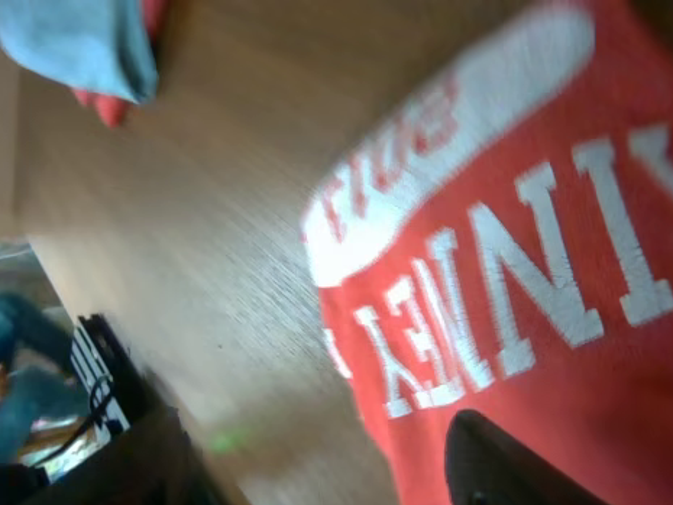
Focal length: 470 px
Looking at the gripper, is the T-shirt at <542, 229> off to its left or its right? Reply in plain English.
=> The side of the gripper that the T-shirt at <542, 229> is on is the right.
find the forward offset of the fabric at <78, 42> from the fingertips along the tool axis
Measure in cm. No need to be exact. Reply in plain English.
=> Moving straight along its axis, the tool tip reaches the level of the fabric at <78, 42> after 32 cm.
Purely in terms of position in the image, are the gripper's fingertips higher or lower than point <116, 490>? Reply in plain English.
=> In the image, the gripper's fingertips appear higher than point <116, 490>.
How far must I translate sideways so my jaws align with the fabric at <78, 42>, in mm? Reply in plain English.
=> The left/right displacement of the fabric at <78, 42> relative to the tool tip is 182 mm left.
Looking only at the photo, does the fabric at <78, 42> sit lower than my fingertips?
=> No.
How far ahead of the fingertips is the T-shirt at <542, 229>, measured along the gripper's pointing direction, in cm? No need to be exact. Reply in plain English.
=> In the pointing direction, the distance still to close between the jaws and the T-shirt at <542, 229> is 6 cm.
